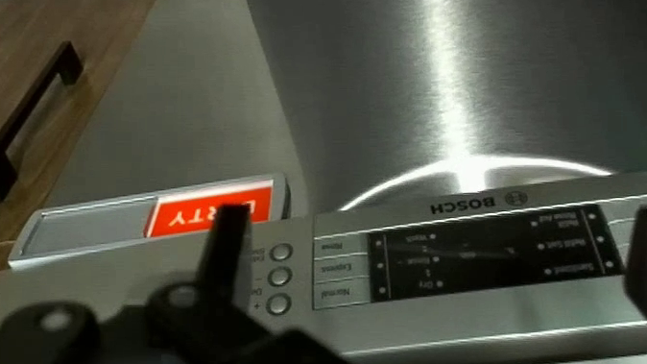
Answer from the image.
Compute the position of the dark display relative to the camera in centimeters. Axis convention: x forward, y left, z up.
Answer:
(35.5, -9.8, -4.8)
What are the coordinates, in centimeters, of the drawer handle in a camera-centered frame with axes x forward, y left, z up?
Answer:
(60.4, 24.2, 3.5)
